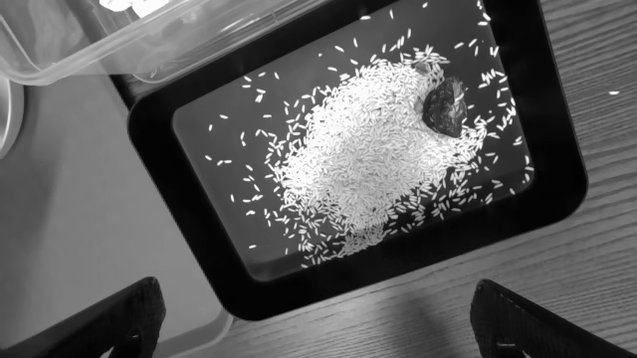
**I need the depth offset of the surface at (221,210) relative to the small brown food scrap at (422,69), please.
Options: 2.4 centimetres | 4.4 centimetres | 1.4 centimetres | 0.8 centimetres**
4.4 centimetres

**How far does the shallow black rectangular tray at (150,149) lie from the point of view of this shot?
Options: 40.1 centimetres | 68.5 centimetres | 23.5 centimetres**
23.5 centimetres

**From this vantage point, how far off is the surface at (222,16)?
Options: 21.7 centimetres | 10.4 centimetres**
21.7 centimetres

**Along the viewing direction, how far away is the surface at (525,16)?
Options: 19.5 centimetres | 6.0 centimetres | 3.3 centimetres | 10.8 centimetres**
19.5 centimetres

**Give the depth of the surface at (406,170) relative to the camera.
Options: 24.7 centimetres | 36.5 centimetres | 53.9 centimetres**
24.7 centimetres

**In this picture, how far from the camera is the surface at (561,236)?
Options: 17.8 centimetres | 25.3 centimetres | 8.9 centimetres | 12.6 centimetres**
25.3 centimetres

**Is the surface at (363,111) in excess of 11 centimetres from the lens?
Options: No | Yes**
Yes

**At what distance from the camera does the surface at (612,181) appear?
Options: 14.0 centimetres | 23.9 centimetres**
23.9 centimetres

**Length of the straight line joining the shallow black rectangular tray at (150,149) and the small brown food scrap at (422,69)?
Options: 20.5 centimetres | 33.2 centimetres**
20.5 centimetres

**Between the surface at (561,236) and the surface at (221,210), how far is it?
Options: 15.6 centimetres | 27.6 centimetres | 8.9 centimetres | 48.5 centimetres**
27.6 centimetres

